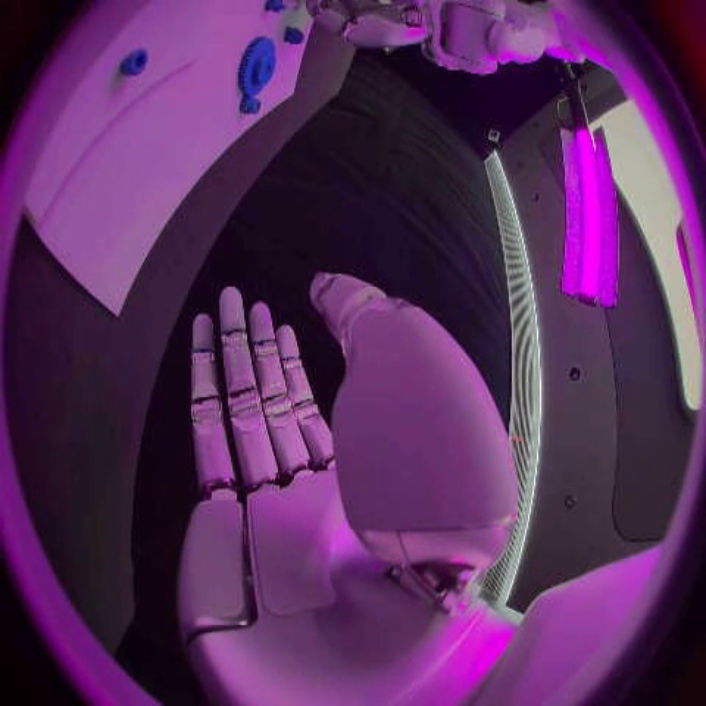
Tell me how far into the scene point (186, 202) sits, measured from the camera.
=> Roughly 15.2 centimeters
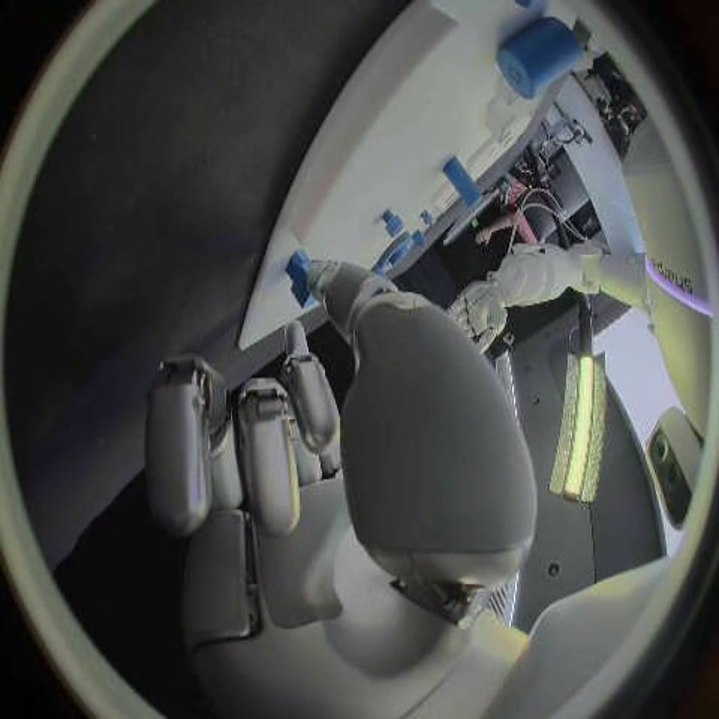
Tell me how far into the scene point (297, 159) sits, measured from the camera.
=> Roughly 7.1 centimeters
